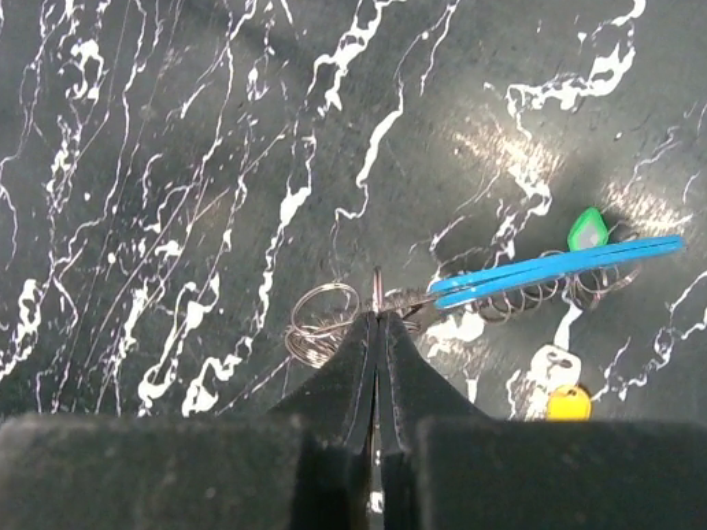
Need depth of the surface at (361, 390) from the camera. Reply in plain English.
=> About 0.090 m from the camera.
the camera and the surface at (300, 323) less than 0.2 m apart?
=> no
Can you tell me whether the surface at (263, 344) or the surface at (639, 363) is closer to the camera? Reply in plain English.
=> Should be the surface at (639, 363).
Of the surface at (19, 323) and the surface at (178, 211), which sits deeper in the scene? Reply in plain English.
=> I think the surface at (19, 323).
